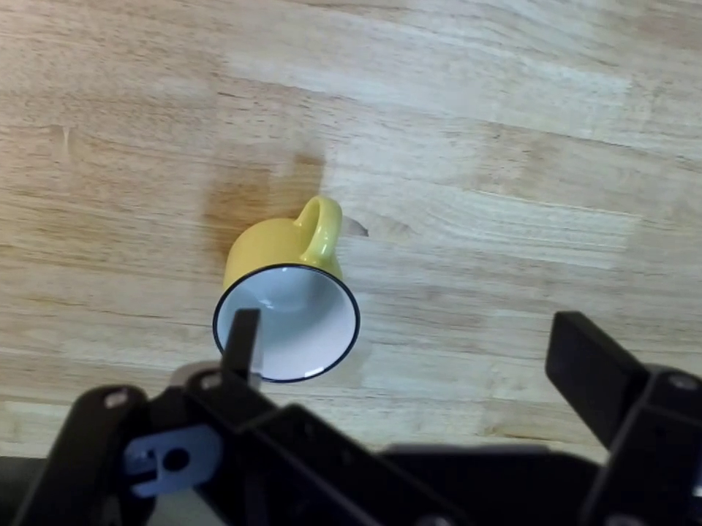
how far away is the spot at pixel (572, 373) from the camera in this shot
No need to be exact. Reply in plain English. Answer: Along the camera's viewing axis, the spot at pixel (572, 373) is 15 cm out.
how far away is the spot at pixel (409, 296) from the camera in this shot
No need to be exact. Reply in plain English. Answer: Along the camera's viewing axis, the spot at pixel (409, 296) is 46 cm out.
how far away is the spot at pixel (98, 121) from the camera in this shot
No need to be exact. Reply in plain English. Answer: Along the camera's viewing axis, the spot at pixel (98, 121) is 35 cm out.
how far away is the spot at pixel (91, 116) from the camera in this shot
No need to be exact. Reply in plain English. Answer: Along the camera's viewing axis, the spot at pixel (91, 116) is 35 cm out.
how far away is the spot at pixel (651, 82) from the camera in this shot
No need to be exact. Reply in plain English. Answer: Along the camera's viewing axis, the spot at pixel (651, 82) is 40 cm out.
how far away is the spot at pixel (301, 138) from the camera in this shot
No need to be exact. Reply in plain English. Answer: Along the camera's viewing axis, the spot at pixel (301, 138) is 38 cm out.
